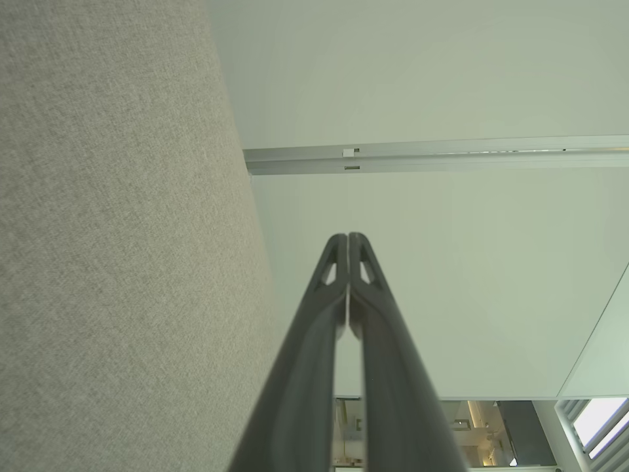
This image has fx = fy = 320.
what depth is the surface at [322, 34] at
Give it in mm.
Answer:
Close to 571 millimeters.
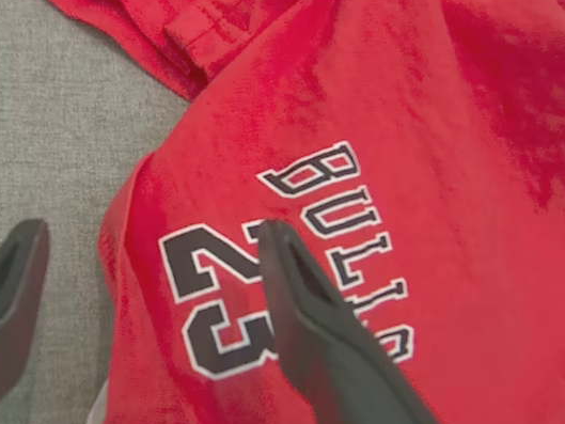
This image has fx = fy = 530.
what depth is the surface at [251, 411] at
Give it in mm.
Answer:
Close to 118 millimeters.
